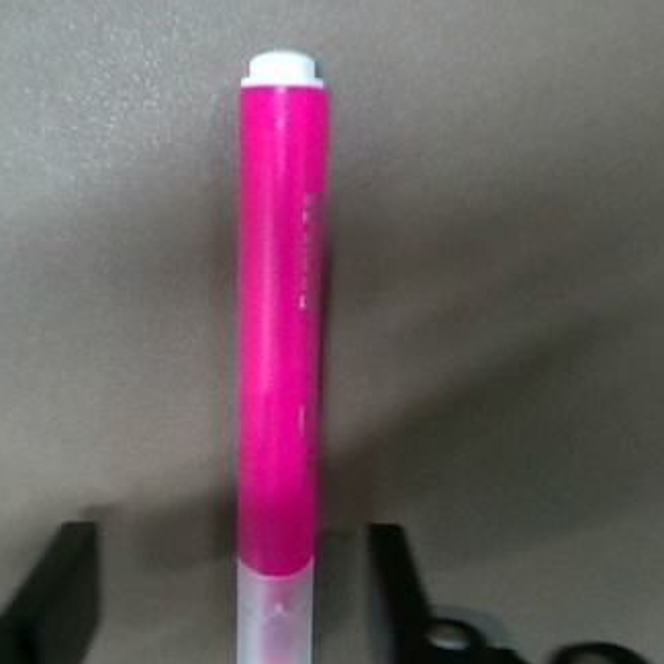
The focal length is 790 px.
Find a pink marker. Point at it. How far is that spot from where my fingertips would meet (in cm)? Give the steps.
Where the fingertips would meet: at (230, 565), depth ≈ 16.4 cm
Pink marker: at (285, 103), depth ≈ 13.0 cm
Ahead = object depth - fingertip depth = 13.0 - 16.4 = -3.4 cm
Right of the fingertips ≈ 1.1 cm
Down from the fingertips ≈ -8.9 cm
Distance = √(ahead² + right² + down²) = √((-3.4)² + 1.1² + (-8.9)²) = 9.6 cm
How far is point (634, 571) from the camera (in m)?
0.163
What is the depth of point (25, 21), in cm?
14.4
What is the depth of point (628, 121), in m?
0.149
